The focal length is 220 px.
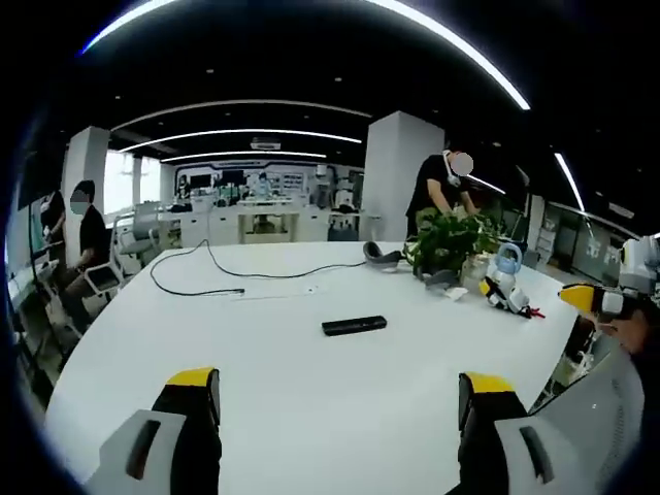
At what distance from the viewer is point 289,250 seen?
39.68 inches

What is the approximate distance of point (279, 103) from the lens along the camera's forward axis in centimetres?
301.3

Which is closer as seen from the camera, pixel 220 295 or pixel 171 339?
pixel 171 339

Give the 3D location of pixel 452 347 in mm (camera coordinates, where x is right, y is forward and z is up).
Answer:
(240, 399, -180)

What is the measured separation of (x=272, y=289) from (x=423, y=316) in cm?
42.6

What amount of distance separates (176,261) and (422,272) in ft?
3.356

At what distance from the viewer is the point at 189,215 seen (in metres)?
2.066

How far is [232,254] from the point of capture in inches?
35.36

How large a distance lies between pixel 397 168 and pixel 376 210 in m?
0.605

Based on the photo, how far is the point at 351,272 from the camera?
0.781 metres

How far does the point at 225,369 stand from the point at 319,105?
13.275 ft

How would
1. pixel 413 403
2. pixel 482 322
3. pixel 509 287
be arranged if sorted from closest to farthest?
pixel 413 403, pixel 482 322, pixel 509 287

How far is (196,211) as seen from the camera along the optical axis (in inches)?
82.86

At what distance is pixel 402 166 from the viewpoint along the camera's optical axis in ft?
7.443

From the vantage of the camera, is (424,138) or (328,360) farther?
(424,138)

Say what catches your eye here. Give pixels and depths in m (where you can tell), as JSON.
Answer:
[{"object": "black remote", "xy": [354, 326], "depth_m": 0.458}, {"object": "large white table", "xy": [309, 371], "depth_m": 0.334}, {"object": "black cable", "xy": [232, 273]}]

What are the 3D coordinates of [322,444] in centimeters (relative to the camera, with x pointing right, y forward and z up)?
(-2.3, 20.4, -23.1)

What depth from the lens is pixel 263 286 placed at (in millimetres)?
627
